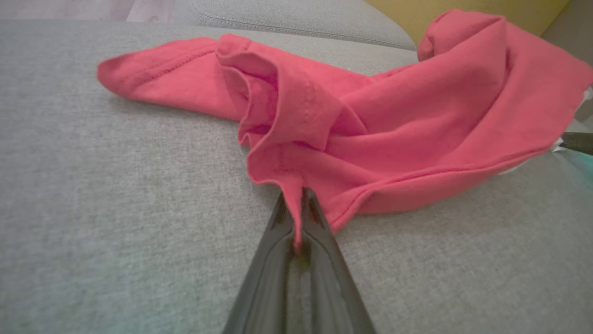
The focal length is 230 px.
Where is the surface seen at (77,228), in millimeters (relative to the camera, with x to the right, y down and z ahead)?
(-69, 16, 69)

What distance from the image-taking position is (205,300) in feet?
0.217

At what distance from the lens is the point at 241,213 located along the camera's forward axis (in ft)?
0.278

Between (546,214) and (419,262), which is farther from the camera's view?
(546,214)

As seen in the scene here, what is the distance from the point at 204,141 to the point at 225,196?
0.030 m

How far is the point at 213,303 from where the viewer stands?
2.60 inches

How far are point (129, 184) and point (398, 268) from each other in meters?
0.105

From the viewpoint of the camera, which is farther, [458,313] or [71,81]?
[71,81]

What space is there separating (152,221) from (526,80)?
0.204 meters

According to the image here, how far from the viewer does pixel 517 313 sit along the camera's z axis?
89 mm

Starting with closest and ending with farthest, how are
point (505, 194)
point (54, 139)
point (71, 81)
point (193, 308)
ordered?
point (193, 308)
point (54, 139)
point (71, 81)
point (505, 194)

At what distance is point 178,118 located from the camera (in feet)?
0.348

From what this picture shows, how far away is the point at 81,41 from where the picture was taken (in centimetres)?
13.6

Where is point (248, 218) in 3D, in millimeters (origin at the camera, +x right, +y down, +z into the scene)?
(-18, 15, 84)

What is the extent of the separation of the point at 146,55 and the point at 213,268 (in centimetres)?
11.5

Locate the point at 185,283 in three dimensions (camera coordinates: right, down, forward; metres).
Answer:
(-0.033, 0.032, 0.067)

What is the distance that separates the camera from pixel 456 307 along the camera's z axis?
0.082 metres

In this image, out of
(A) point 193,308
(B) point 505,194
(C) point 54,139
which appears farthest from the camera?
(B) point 505,194

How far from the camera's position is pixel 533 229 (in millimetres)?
120

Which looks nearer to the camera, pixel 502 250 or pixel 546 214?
pixel 502 250

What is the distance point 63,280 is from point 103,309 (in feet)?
0.048

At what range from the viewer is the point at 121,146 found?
91 millimetres

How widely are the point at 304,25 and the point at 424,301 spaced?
47.1 centimetres
